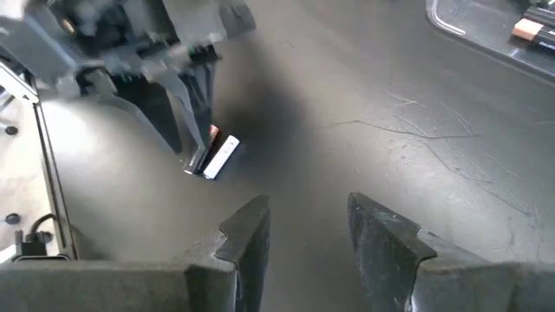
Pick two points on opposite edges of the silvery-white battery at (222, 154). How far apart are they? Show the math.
Real size ~ 4.4 cm
Edge pixels: (206, 178), (235, 138)
Apparent size = sqrt((235 - 206)**2 + (178 - 138)**2) = 49 px
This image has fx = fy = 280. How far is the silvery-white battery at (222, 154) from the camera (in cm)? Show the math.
Depth = focal length * real size / apparent size = 280 * 4.4 / 49 = 25.1 cm
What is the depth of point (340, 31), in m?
0.26
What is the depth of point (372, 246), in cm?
8.1
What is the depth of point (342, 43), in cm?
25.2
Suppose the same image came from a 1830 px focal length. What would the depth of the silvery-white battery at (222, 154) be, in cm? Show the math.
Depth = focal length * real size / apparent size = 1830 * 4.4 / 49 = 164.3 cm
